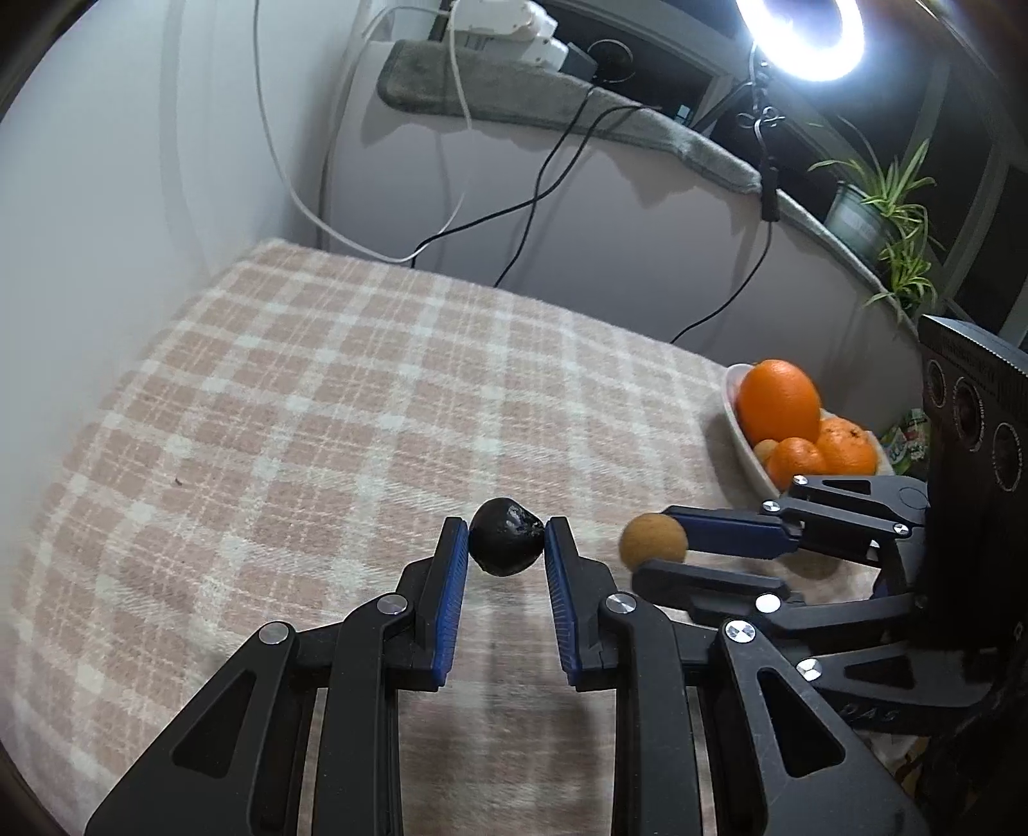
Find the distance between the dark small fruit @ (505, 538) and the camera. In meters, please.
approx. 0.12 m
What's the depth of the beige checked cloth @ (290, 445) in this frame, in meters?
approx. 0.16 m
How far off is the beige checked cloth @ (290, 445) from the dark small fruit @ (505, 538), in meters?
approx. 0.11 m
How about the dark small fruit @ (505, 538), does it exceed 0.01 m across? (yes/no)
yes
